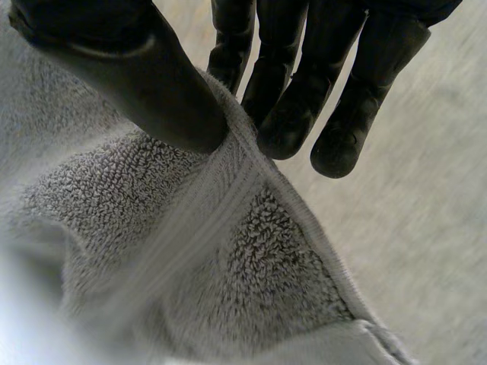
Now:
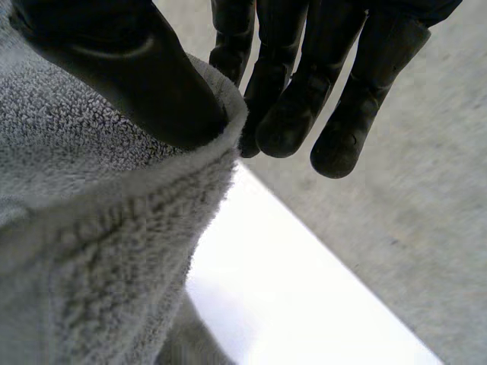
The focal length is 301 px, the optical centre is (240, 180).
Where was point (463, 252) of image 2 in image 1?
[394, 306]
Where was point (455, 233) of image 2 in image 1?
[387, 289]
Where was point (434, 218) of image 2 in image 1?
[370, 277]
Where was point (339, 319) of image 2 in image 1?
out of view
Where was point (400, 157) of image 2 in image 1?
[340, 226]
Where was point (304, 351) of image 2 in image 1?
out of view
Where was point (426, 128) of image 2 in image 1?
[358, 202]
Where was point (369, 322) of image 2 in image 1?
out of view
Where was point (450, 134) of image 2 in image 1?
[376, 208]
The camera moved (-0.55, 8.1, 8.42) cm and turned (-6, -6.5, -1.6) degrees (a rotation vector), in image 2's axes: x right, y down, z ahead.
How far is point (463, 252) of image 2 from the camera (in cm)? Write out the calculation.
In image 1: (394, 306)
Lens distortion: small
Corrected for the turn = (394, 306) rotated by (6, 6.5, 1.6) degrees = (429, 282)
Shift in x = 429 − 463 = -34 px
Pixels from centre = 429 − 240 = 189 px
Depth = (focal length × move right − pixels from centre × move ahead) / shift = (301 × (-0.55) − 189 × 8.42) / (-34) = (-165.55 − 1591.38) / (-34) = -1756.93 / (-34) = 51.7 cm
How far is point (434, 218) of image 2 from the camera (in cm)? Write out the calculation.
In image 1: (370, 277)
Lens distortion: small
Corrected for the turn = (370, 277) rotated by (6, 6.5, 1.6) degrees = (406, 252)
Shift in y = 252 − 218 = 34 px
Pixels from centre = 252 − 180 = 72 px
Depth = (focal length × move down − pixels from centre × move ahead) / shift = (301 × 8.1 − 72 × 8.42) / 34 = (2438.1 − 606.24) / 34 = 1831.86 / 34 = 53.9 cm
